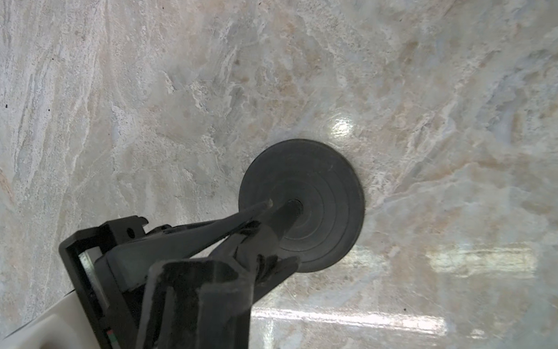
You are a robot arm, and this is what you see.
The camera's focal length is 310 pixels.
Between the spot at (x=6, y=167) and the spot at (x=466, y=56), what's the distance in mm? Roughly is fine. 570 mm
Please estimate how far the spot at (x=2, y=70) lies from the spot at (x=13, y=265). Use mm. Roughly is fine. 270 mm
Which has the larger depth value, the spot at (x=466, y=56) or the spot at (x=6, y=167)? The spot at (x=6, y=167)
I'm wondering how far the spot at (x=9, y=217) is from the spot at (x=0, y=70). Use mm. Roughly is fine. 202 mm
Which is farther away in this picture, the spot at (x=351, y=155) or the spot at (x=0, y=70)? The spot at (x=0, y=70)
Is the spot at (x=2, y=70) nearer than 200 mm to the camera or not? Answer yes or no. No
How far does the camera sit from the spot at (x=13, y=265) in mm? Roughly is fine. 409 mm
